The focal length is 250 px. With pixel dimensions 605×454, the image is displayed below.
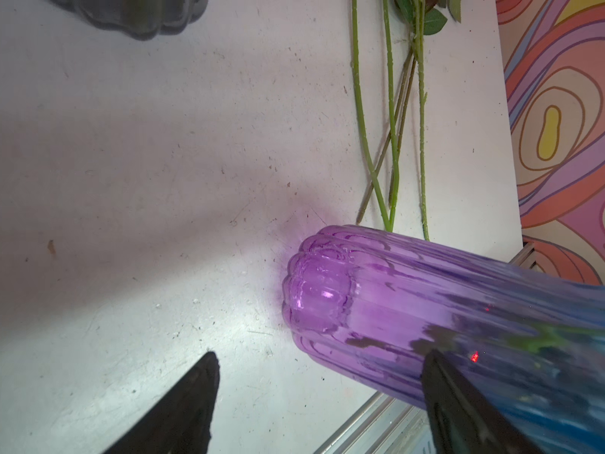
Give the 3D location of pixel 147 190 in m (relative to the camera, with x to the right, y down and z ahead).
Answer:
(-0.096, -0.022, 0.165)

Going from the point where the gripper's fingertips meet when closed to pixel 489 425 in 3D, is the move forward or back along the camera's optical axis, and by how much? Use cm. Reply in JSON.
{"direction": "back", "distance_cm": 3.5}

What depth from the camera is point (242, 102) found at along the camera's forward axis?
19.6cm

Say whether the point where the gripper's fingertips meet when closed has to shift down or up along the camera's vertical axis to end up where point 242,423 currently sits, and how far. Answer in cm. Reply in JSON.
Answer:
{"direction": "down", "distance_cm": 8.8}

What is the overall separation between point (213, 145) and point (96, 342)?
13.1cm

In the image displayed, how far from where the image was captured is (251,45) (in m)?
0.199

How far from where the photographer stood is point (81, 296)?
15.0cm

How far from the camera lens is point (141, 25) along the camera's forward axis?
14.4cm

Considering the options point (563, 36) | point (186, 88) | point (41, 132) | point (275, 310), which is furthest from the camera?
point (563, 36)

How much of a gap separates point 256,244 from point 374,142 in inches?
6.51

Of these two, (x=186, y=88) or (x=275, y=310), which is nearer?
(x=186, y=88)

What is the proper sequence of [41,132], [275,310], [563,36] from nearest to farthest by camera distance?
[41,132] < [275,310] < [563,36]

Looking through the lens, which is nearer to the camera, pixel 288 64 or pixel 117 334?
pixel 117 334

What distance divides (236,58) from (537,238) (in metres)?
0.666

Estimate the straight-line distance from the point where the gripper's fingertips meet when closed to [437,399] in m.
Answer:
0.041

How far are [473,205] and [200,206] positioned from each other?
40.1 cm

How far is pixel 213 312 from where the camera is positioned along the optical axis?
18.5cm

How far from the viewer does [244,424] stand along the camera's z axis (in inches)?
7.75

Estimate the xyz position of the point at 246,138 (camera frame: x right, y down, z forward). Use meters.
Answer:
(-0.042, -0.064, 0.197)

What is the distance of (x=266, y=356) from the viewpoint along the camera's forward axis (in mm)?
205

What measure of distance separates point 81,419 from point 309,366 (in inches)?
5.92

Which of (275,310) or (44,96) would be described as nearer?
(44,96)

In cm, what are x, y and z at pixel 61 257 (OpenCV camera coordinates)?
(-12.9, 1.5, 14.5)

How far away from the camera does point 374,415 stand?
0.268 m

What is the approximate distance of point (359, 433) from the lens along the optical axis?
10.09 inches

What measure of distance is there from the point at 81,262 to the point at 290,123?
165 millimetres

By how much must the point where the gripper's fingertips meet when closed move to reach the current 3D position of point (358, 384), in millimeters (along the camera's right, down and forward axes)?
(52, 100, 162)
